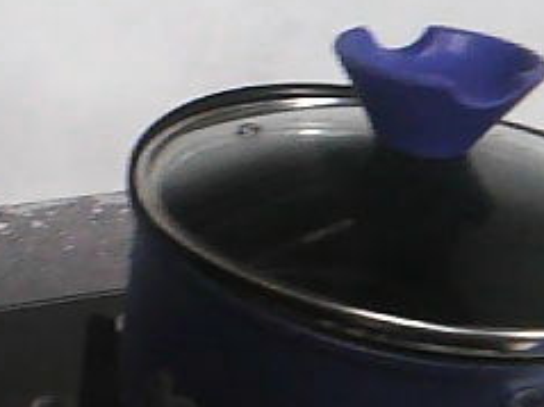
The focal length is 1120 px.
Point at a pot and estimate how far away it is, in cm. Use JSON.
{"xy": [399, 287], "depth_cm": 29.0}
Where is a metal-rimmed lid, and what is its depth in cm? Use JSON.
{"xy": [324, 205], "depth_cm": 32.8}
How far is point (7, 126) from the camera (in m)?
0.59
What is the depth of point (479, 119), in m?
0.31
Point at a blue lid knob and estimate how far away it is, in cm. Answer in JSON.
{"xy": [435, 92], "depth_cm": 30.0}
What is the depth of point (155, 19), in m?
0.59
